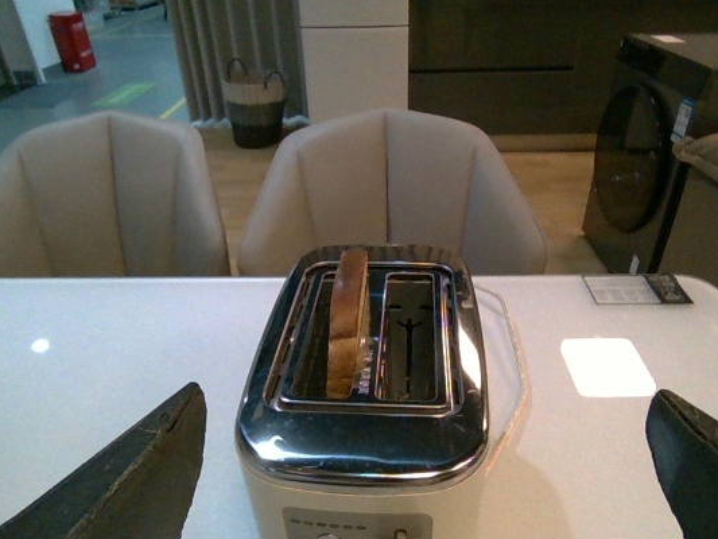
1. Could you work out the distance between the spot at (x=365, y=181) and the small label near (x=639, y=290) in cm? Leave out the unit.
46.9
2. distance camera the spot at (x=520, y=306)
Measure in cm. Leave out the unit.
71.9
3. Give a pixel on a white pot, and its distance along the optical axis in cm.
not visible
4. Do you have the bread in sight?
yes
